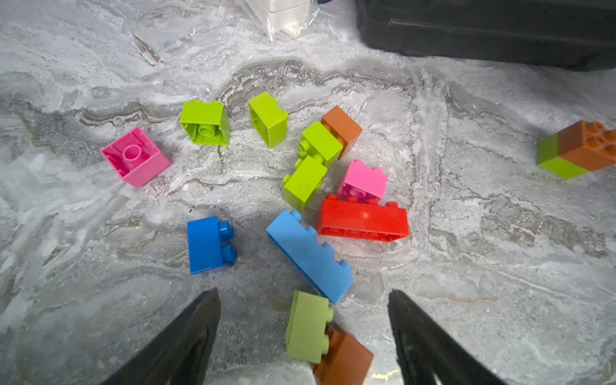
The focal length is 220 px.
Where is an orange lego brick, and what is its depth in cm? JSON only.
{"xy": [338, 123], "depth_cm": 18.4}
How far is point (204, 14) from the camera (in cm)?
26.4
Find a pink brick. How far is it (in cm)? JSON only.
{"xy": [133, 155], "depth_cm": 17.3}
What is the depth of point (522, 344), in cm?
16.5
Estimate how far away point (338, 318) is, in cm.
16.0
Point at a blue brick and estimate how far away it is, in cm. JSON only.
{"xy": [328, 274], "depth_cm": 14.0}
